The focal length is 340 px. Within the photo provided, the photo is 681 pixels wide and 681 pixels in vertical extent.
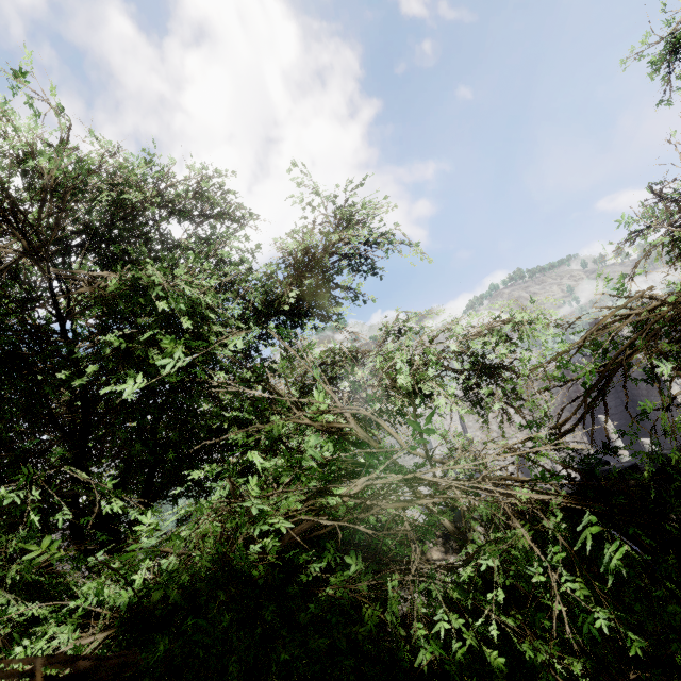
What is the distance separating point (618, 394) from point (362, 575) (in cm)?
2812

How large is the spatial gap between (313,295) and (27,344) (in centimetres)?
393

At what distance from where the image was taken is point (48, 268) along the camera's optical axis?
2754mm

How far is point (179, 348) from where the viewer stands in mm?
1913

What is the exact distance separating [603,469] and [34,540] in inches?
312

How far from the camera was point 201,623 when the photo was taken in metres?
0.91

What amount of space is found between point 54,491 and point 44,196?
2062mm

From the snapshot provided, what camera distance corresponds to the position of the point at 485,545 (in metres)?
1.43

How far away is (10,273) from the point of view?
2834 mm

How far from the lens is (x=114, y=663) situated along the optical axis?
1.00 m

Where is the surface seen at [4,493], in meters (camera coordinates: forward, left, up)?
(2.41, 2.38, -1.08)

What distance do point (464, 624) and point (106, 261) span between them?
7.14 meters

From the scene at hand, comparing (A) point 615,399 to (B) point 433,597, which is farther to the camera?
(A) point 615,399

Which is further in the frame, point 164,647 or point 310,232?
point 310,232

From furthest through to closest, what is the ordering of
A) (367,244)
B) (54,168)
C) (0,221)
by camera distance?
(367,244) > (0,221) > (54,168)

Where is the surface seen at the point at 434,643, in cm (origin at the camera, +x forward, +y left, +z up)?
(144, -40, -128)

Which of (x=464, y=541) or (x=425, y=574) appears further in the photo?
(x=464, y=541)

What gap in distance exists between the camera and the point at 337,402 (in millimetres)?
2088

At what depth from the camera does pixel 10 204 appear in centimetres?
226

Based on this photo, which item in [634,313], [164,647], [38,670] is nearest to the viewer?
[38,670]

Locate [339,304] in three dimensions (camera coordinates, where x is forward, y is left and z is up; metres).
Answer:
(5.82, 0.01, 0.61)

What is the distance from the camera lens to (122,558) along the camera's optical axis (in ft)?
3.99

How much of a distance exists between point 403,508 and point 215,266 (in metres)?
4.70
